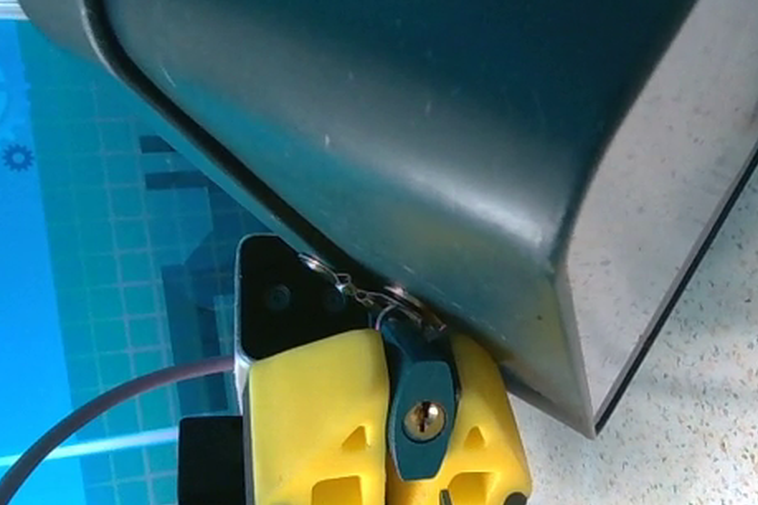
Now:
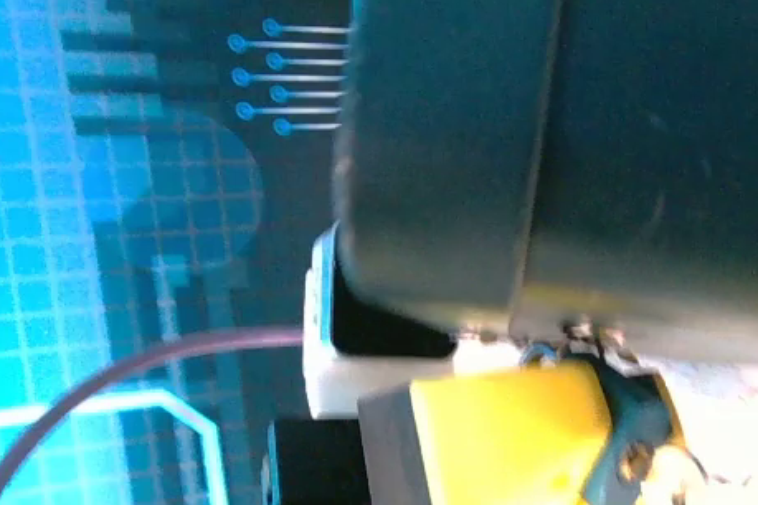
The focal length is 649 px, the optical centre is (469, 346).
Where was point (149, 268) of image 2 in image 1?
[211, 307]
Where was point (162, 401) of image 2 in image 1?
hidden
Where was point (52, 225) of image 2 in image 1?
[124, 271]
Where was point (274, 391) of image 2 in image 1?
hidden
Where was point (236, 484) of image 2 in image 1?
out of view
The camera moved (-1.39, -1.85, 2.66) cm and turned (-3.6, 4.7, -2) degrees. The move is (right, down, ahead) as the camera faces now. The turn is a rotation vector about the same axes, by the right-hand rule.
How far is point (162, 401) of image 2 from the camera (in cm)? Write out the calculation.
In image 1: hidden, so can't triangulate
Depth ≈ 70.4 cm
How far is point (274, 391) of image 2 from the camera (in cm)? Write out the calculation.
In image 1: hidden, so can't triangulate
Depth ≈ 74.6 cm
